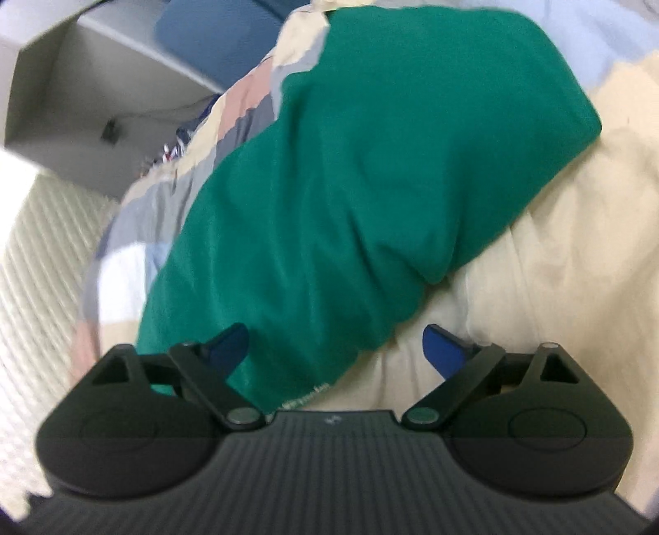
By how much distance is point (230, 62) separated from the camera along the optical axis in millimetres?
1036

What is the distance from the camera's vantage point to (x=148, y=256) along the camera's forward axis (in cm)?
55.3

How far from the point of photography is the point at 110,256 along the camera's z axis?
23.04 inches

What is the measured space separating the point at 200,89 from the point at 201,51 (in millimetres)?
184

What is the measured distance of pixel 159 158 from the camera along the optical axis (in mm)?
1222

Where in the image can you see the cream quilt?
(556, 247)

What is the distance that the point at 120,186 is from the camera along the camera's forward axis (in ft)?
3.406

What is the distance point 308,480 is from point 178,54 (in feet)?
4.649

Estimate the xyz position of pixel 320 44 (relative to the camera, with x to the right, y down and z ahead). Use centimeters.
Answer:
(-2.0, -31.4, 37.5)

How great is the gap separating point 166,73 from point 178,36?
173 mm

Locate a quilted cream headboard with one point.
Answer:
(37, 255)

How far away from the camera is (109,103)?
973 millimetres

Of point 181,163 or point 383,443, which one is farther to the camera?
point 181,163

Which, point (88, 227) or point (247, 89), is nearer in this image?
point (247, 89)

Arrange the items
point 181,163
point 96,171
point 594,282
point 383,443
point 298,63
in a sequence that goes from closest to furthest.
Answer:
1. point 383,443
2. point 594,282
3. point 298,63
4. point 181,163
5. point 96,171

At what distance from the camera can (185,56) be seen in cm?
96.2

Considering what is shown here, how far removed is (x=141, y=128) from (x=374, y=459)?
1.553 metres

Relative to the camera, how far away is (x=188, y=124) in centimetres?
114.9

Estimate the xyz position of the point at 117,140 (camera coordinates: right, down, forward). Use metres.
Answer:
(-1.020, -0.549, 1.098)
